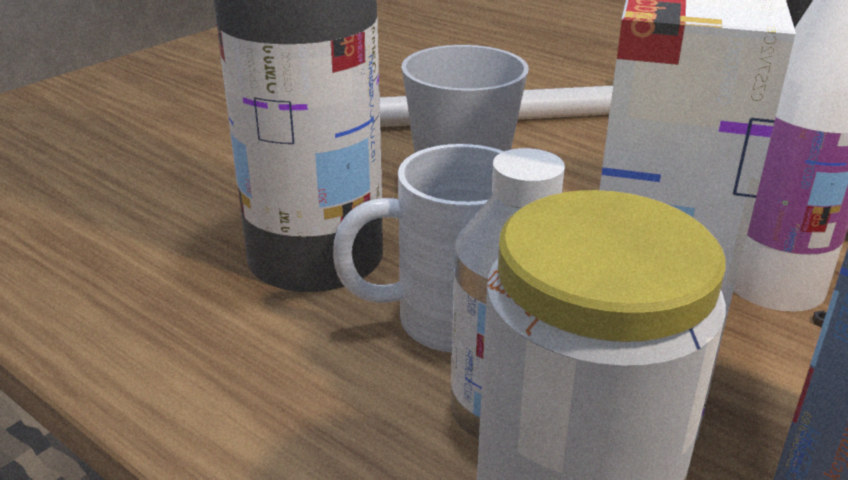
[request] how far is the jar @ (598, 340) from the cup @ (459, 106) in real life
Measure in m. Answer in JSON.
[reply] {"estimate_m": 0.304}
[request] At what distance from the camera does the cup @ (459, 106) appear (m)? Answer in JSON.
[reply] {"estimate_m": 0.544}
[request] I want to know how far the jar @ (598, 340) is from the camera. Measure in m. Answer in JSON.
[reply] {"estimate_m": 0.266}
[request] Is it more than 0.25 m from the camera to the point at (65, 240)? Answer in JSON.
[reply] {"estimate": true}
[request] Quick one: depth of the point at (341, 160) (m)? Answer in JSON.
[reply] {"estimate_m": 0.473}
